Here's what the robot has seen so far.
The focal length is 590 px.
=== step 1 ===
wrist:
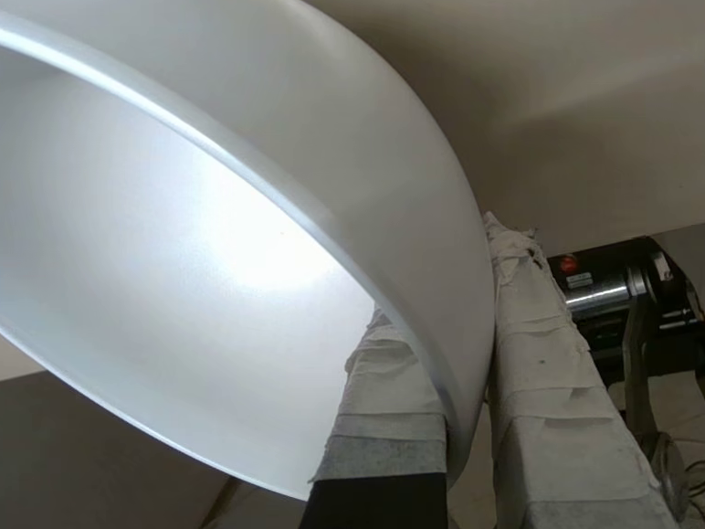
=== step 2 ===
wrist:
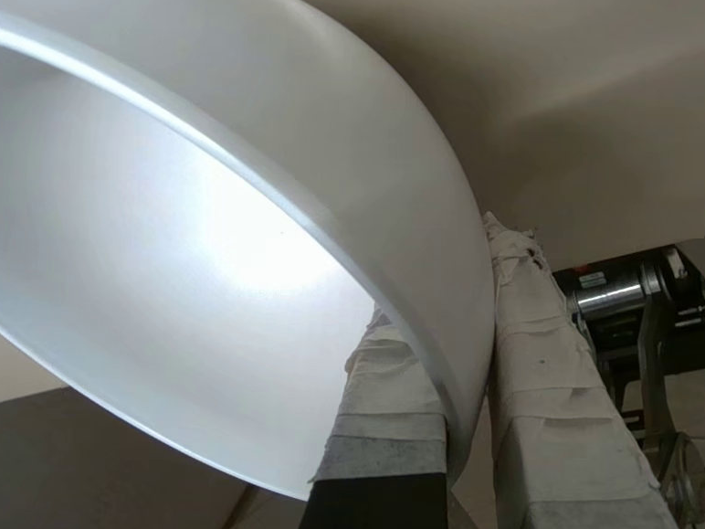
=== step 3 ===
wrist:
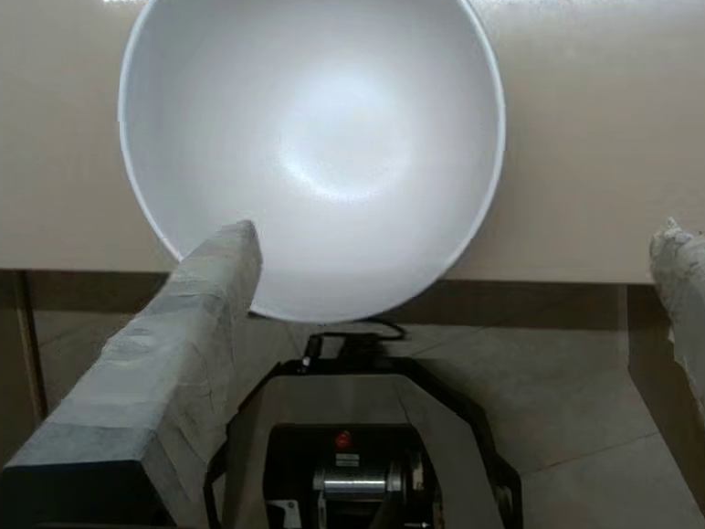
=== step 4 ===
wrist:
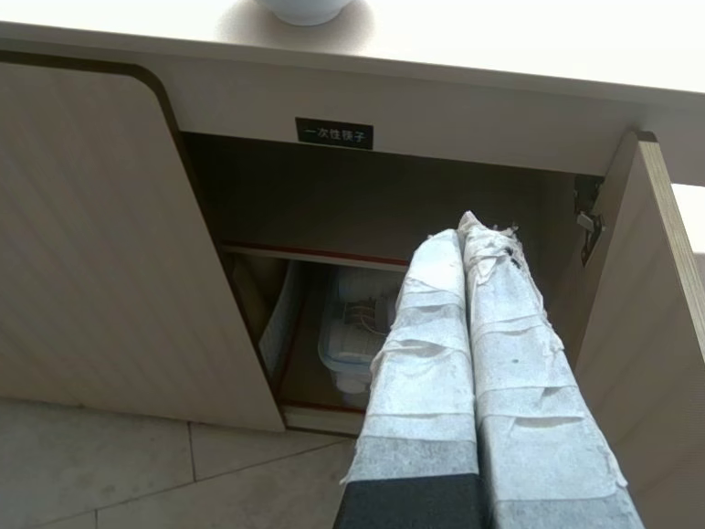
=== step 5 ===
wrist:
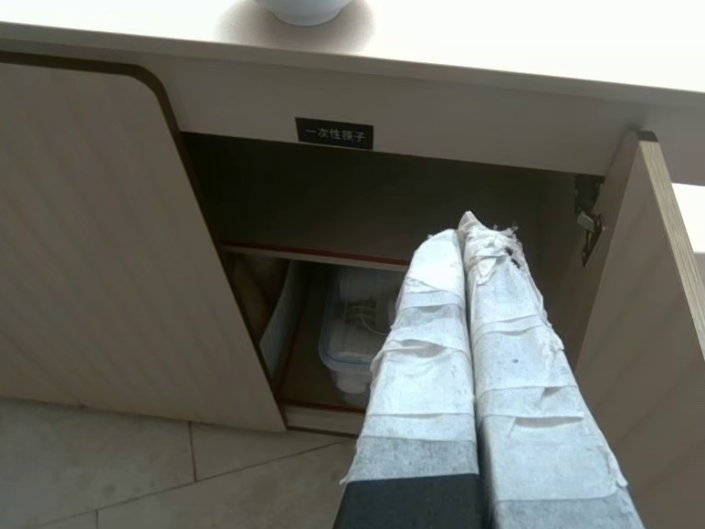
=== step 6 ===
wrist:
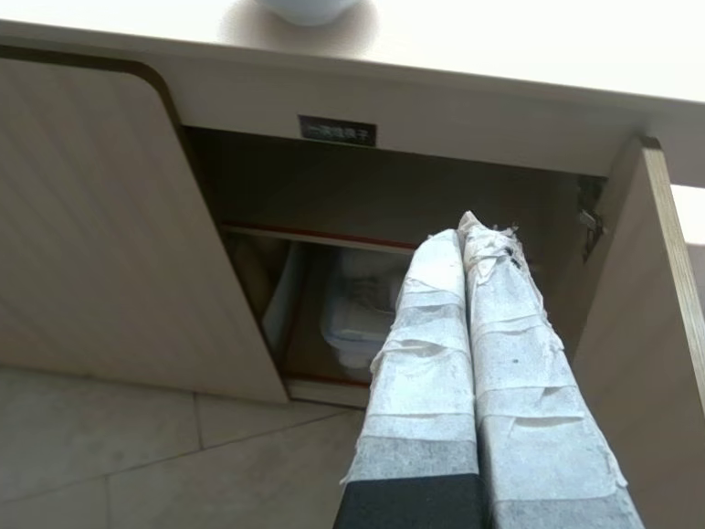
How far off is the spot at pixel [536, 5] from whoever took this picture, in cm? 45.5 cm
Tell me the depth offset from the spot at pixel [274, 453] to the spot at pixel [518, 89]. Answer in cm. -80.2 cm
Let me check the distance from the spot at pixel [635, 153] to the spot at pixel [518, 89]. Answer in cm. 10.9 cm
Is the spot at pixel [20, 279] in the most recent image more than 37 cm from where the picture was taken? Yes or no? yes
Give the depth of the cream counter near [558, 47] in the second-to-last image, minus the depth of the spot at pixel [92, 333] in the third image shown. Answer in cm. -98.8 cm
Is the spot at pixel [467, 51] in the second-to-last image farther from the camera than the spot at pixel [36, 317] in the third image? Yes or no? no
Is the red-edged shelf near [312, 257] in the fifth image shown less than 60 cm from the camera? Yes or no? no
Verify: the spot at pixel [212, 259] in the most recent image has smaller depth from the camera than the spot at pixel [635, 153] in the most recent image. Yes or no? no
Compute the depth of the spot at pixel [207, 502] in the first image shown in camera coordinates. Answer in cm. 126.9 cm
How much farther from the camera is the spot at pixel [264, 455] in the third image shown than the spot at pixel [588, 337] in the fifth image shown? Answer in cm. 55.5 cm
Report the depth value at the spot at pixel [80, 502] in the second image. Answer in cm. 106.6 cm
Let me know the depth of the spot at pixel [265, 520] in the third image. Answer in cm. 111.5 cm
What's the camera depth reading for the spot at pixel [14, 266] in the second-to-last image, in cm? 79.5 cm
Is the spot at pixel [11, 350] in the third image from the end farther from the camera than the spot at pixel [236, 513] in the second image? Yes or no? no
